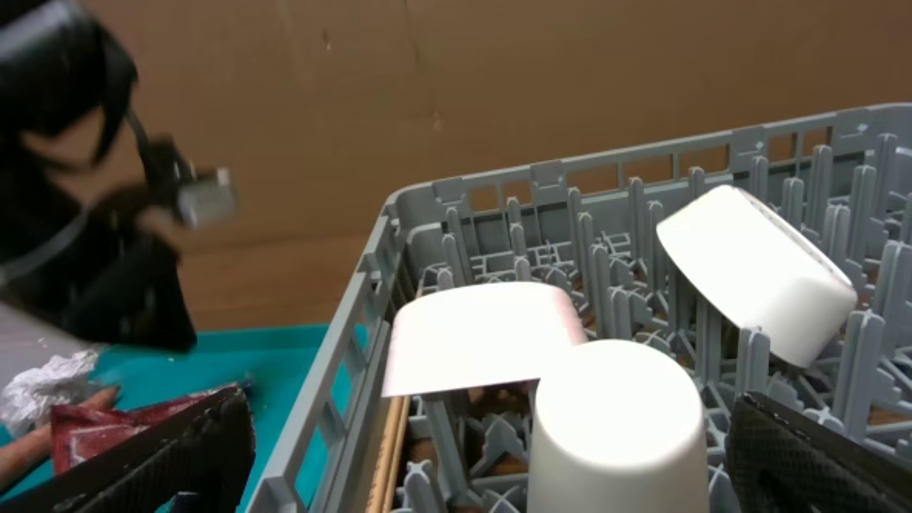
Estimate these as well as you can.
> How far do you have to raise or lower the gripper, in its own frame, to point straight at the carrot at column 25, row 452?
Down 8.6 in
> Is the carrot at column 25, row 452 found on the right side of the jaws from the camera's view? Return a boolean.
False
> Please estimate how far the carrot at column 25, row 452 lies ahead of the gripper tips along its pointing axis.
7.2 in
